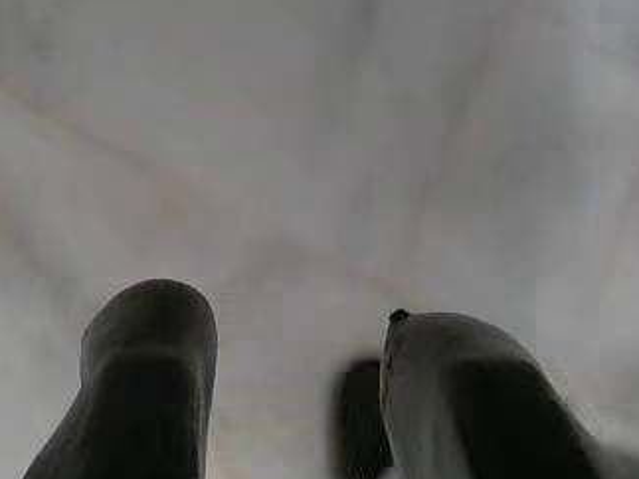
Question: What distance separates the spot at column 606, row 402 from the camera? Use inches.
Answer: 26.3

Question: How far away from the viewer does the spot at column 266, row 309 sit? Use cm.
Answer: 65.8

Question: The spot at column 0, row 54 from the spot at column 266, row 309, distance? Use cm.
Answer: 31.1

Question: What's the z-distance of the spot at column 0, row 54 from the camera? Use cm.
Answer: 65.9

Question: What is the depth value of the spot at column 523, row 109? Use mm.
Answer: 670

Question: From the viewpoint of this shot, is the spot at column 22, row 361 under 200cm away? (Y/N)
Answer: Y

